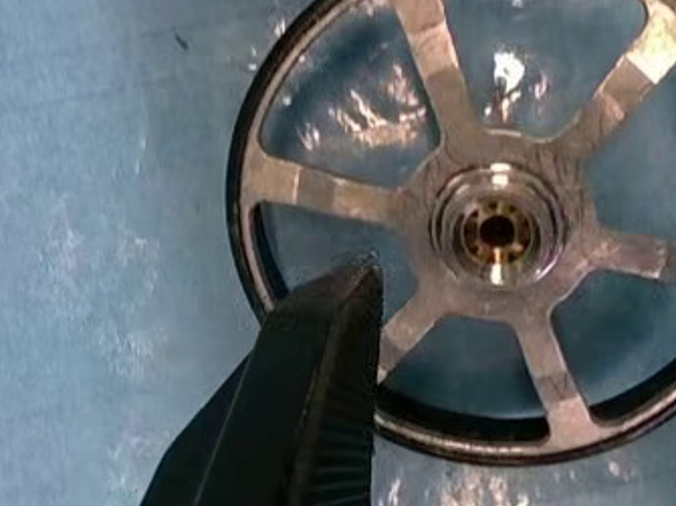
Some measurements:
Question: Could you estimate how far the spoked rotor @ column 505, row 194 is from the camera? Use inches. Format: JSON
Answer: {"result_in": 4.4}

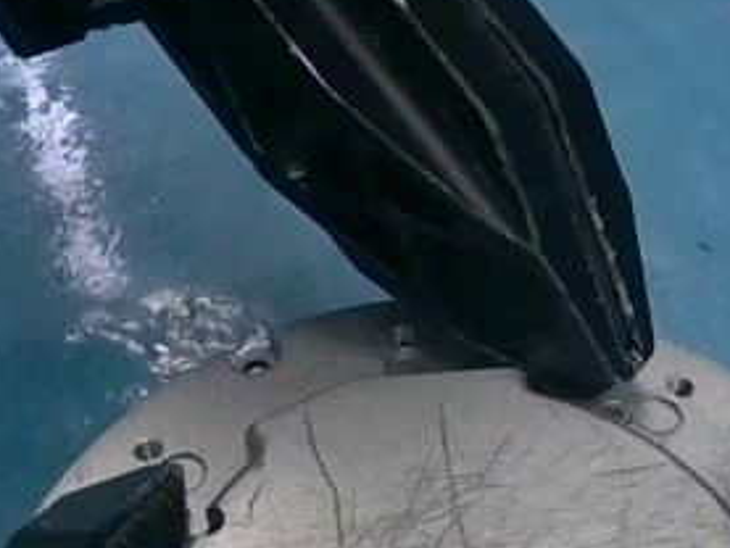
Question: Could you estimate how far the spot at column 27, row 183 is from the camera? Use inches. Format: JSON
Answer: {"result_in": 8.1}

